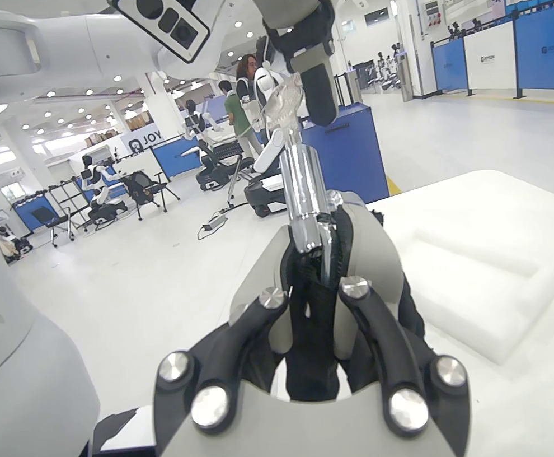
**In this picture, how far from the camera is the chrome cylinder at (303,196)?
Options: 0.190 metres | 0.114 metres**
0.114 metres

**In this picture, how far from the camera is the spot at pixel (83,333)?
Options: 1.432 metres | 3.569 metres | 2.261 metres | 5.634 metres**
2.261 metres

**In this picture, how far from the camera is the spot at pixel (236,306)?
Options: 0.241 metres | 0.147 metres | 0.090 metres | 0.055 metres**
0.090 metres

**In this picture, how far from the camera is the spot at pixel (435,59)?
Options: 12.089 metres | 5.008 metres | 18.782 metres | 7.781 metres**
5.008 metres

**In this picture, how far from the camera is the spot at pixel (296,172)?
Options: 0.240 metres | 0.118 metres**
0.118 metres

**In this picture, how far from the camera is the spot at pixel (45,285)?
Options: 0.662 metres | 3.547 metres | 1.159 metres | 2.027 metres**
3.547 metres

